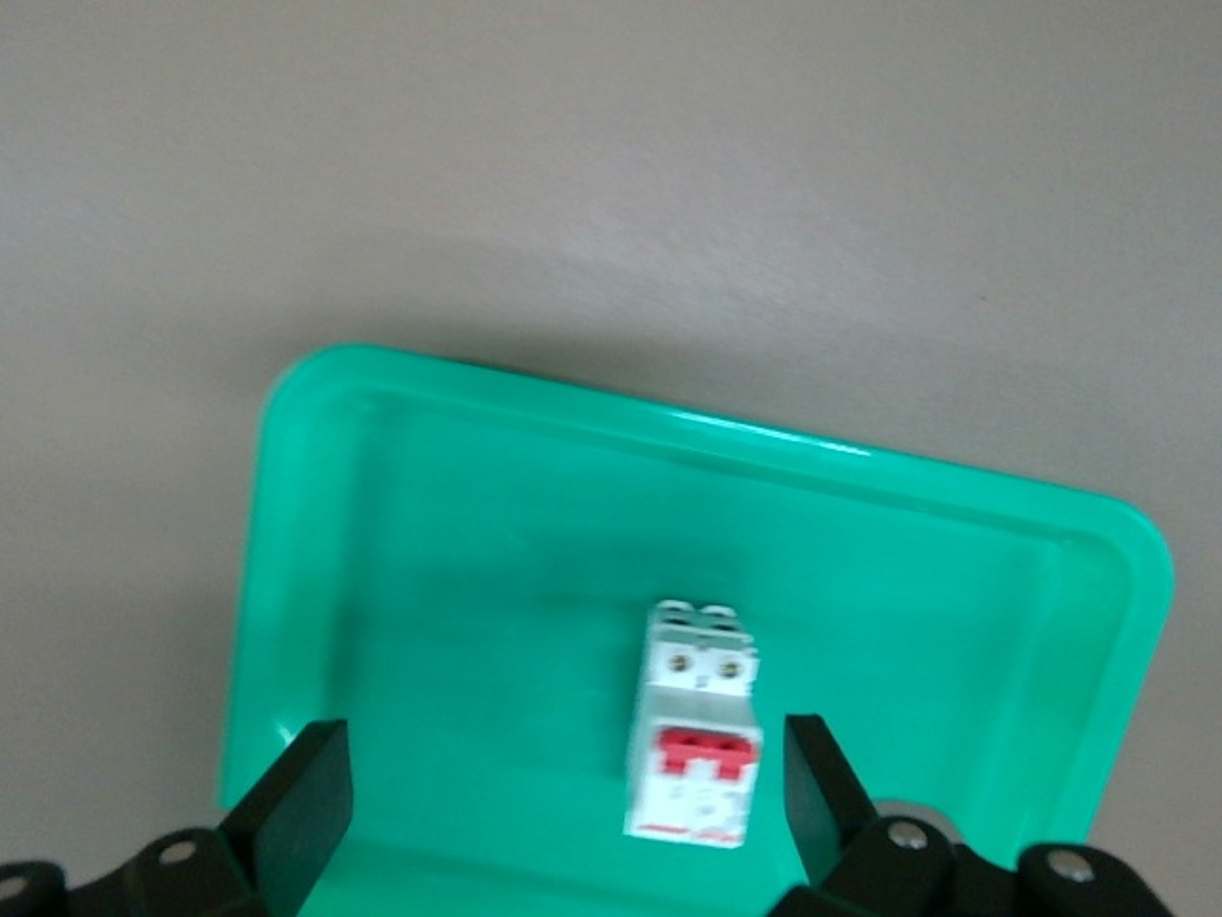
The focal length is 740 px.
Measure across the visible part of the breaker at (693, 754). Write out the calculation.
True span: about 8.7 cm
Opposite edges: (681, 841), (715, 606)
Span in the image = sqrt((715 - 681)^2 + (841 - 606)^2) = 237 px
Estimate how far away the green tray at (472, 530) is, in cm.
27.7
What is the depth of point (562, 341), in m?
0.281
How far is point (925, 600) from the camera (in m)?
0.297
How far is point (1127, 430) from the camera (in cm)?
28.4
